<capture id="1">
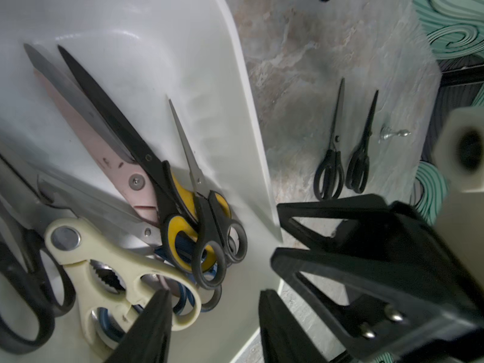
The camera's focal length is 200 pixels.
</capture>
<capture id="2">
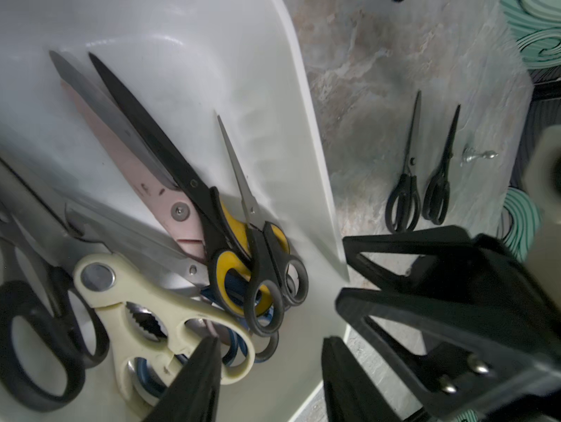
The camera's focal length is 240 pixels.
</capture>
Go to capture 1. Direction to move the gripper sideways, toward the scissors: right.
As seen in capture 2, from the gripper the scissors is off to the right.
